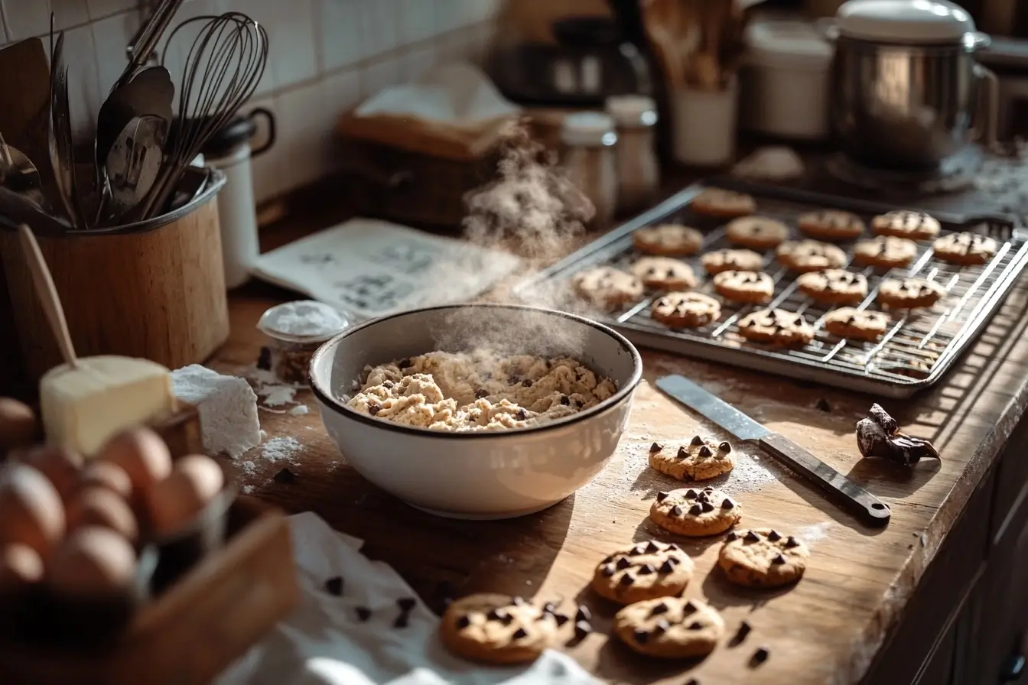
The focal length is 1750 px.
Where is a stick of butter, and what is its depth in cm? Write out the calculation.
Position in the image: (102, 400)
Opposite edges: (43, 415), (170, 380)
Apparent span = sqrt((170 - 43)^2 + (415 - 380)^2) = 132 px
True span: about 8.6 cm
Depth = focal length * true span / apparent span = 1750 * 8.6 / 132 = 114.0 cm
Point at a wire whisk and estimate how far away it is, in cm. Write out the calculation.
Position in the image: (209, 90)
Opposite edges: (149, 218), (244, 14)
Apparent span = sqrt((244 - 149)^2 + (218 - 14)^2) = 225 px
True span: about 19.8 cm
Depth = focal length * true span / apparent span = 1750 * 19.8 / 225 = 154.0 cm
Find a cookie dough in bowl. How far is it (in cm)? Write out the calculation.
Position in the image: (477, 406)
Opposite edges: (320, 406), (628, 406)
Apparent span = 628 - 320 = 308 px
True span: about 22.9 cm
Depth = focal length * true span / apparent span = 1750 * 22.9 / 308 = 130.1 cm
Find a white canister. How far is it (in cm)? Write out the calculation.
Position in the image: (239, 192)
Opposite edges: (236, 287), (241, 116)
Apparent span = sqrt((241 - 236)^2 + (287 - 116)^2) = 171 px
True span: about 16.2 cm
Depth = focal length * true span / apparent span = 1750 * 16.2 / 171 = 165.8 cm
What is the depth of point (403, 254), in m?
1.76
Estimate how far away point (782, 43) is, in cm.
221.4
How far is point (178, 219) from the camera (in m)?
1.42
